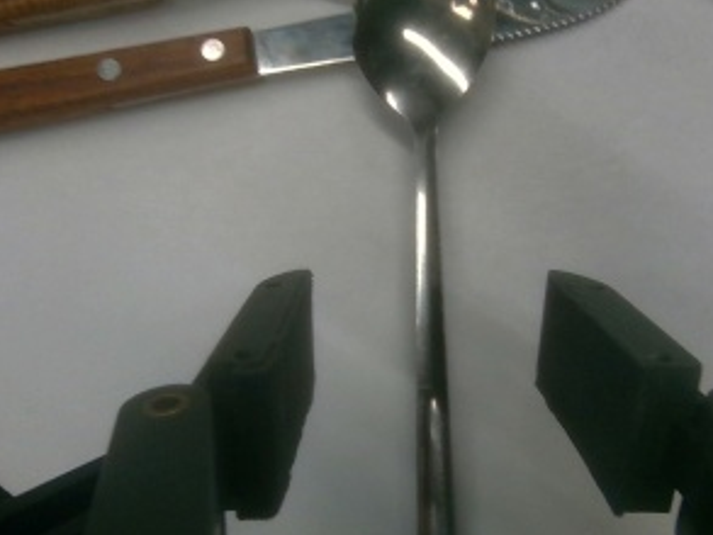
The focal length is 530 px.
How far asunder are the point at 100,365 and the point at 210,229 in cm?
4.5

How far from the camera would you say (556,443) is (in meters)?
0.127

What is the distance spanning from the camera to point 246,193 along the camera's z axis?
0.143 m

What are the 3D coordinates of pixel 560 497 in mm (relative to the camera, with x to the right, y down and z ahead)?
(50, 56, 126)

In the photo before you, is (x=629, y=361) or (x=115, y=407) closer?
(x=629, y=361)

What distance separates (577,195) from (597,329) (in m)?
0.066

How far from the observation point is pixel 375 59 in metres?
0.136

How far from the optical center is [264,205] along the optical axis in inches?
5.59

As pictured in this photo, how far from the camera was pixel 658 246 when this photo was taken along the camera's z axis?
130 millimetres

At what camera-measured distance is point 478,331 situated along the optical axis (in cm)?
13.2

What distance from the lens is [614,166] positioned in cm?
13.4

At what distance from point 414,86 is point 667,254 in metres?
0.077

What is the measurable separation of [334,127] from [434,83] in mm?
29

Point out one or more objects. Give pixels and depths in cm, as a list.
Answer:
- spoon (424, 283): 13.5 cm

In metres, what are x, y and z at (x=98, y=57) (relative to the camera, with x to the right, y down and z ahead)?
(-0.066, -0.054, 0.139)

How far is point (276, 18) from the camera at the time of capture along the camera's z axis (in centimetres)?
14.8
